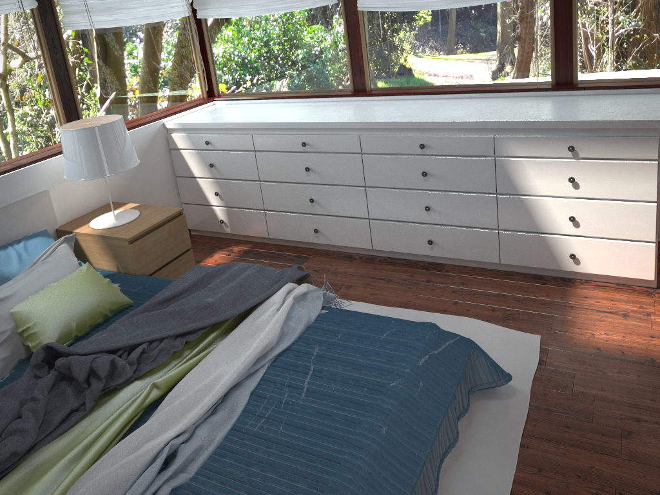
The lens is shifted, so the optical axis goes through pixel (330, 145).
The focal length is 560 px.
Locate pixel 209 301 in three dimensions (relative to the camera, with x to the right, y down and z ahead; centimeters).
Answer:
(-50, 65, 234)

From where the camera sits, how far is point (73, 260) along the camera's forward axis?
109 inches

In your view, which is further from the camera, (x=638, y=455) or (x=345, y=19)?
(x=345, y=19)

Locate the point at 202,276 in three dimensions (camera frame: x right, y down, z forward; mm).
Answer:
(-586, 602, 2588)

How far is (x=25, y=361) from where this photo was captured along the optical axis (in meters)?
2.35

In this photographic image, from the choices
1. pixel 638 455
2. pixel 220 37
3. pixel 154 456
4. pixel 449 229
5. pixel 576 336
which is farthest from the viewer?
pixel 220 37

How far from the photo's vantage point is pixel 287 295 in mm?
2451

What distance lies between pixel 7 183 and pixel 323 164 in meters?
1.76

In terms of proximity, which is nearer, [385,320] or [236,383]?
[236,383]

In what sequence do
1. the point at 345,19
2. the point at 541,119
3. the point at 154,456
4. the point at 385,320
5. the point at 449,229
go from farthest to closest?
the point at 345,19
the point at 449,229
the point at 541,119
the point at 385,320
the point at 154,456

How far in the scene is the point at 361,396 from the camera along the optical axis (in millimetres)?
1903

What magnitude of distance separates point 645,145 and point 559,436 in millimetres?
1380

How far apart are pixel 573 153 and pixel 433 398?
4.80 feet

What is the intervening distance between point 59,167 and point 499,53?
275 cm

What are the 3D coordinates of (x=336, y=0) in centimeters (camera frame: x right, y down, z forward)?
(5, -99, 383)

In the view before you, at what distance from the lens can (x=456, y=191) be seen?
3161 mm

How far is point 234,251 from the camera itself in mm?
3882

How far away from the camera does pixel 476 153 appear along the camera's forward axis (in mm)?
3022

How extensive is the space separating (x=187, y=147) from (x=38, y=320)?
70.4 inches

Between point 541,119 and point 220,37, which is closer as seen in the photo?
point 541,119

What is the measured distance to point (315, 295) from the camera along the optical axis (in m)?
2.50

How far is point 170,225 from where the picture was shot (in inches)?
127

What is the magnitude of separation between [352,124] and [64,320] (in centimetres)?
179
